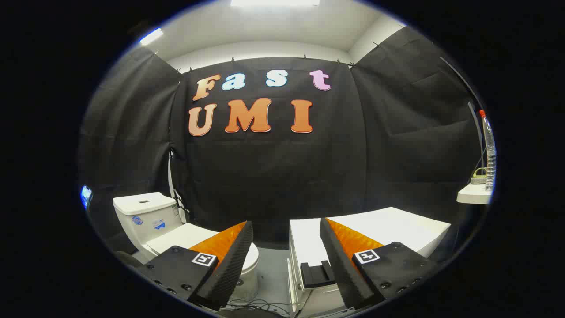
**how far between point column 236, row 168 and point column 314, row 207
I need it in millimeters. Roughly is fine. Format: JSON**
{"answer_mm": 783}

**I'd like the distance from the camera to point column 314, row 207. I need it in millimeters. Roughly is fine. Format: JSON**
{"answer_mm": 1203}

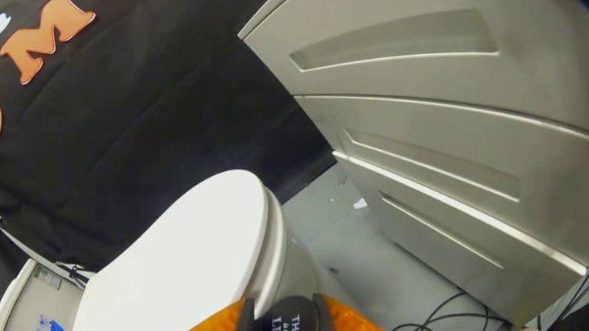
**how far between point column 190, row 124 and point column 173, row 44
I need it in millimeters. Roughly is fine. Format: JSON**
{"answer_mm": 307}

**I'd like the distance from the camera to point column 127, row 188. I need it in millimeters. Roughly is fine. Format: JSON**
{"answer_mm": 793}

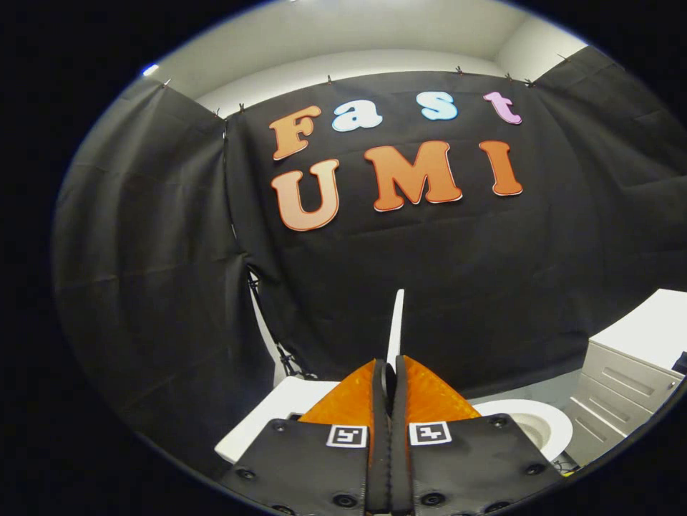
**how far between point column 469, row 383 and the black cloth wall seen at column 497, row 272
I need it in millimeters. Roughly is fine. Format: JSON**
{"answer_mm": 741}

**I'd like the distance from the camera to point column 469, row 383. I need it in millimeters. Roughly is fine. Format: JSON**
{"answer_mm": 990}

